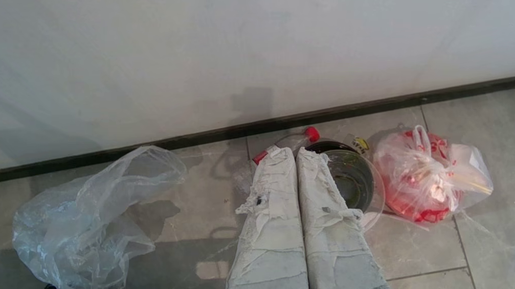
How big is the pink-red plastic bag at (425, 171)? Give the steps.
Actual span ~ 19.0 cm
Endpoints: (383, 185), (480, 154)
Span in pixels = sqrt((480 - 383)**2 + (185 - 154)**2) = 102 px
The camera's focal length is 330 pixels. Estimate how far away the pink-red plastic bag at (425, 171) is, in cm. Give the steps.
Depth = focal length * actual span / span in pixels = 330 * 19.0 / 102 = 61.5 cm
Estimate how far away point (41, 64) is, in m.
0.435
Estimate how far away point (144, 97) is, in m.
0.558
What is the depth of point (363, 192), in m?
0.642
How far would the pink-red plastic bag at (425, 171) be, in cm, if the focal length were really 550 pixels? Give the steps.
Depth = focal length * actual span / span in pixels = 550 * 19.0 / 102 = 102.5 cm
